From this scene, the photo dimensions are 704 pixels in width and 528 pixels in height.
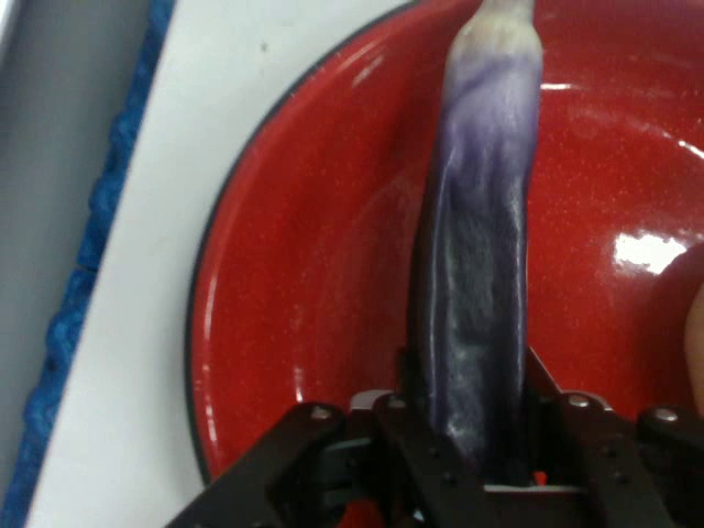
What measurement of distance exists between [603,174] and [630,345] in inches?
2.47

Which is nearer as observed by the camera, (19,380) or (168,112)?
(168,112)

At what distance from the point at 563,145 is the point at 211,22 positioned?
0.150m

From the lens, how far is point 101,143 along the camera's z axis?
49.5 cm

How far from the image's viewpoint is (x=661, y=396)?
229 mm

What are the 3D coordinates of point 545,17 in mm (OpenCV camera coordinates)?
(67, -86, 234)

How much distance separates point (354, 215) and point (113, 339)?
10.4cm

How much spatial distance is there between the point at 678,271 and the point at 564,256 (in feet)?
0.129

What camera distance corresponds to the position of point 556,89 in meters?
0.249

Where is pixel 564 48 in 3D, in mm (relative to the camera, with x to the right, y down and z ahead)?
(76, -77, 241)

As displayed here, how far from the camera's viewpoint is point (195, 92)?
270 millimetres

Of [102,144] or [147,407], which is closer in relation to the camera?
[147,407]

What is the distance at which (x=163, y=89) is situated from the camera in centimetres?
26.9

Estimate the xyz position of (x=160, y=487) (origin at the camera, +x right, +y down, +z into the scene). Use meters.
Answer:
(-0.068, 0.080, 0.239)

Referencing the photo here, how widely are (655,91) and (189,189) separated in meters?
0.178

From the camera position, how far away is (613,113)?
0.249 m

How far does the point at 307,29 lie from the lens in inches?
10.65

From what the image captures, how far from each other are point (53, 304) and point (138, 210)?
0.923 ft

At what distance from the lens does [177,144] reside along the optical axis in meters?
0.265

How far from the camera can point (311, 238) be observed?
241 millimetres

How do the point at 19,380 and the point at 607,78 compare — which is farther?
the point at 19,380
